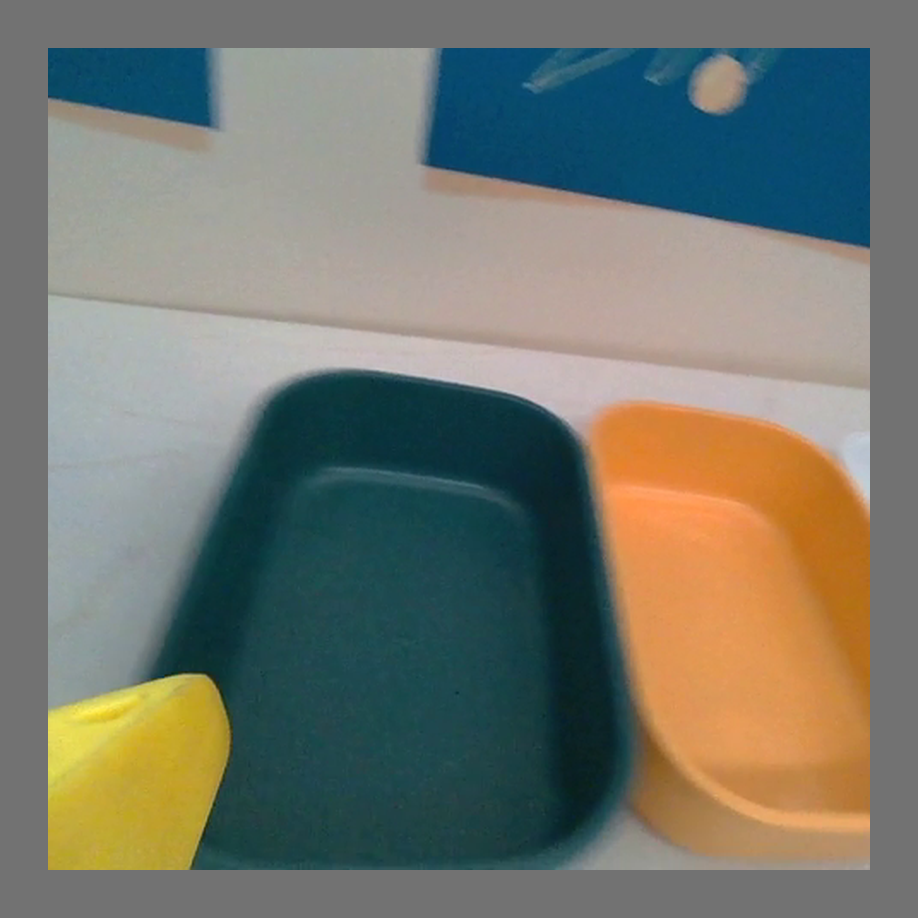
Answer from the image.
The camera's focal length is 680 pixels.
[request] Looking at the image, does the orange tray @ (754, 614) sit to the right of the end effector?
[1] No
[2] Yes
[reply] 2
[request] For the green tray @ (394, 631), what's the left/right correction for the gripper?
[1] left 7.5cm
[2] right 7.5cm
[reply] 1
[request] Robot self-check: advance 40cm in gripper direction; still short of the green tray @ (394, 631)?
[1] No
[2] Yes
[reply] 1
